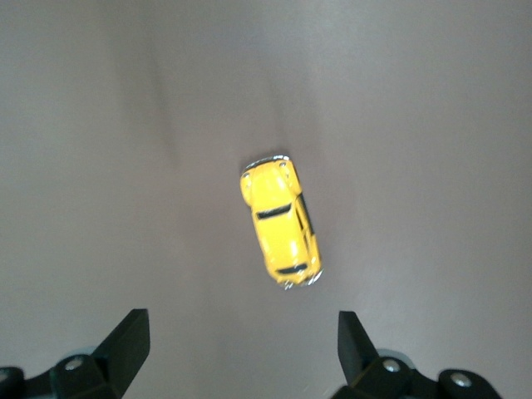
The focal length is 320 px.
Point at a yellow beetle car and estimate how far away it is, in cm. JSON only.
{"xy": [270, 186], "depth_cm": 25.2}
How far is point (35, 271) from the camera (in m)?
0.321
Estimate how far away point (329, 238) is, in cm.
28.1
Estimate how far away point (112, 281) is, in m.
0.313
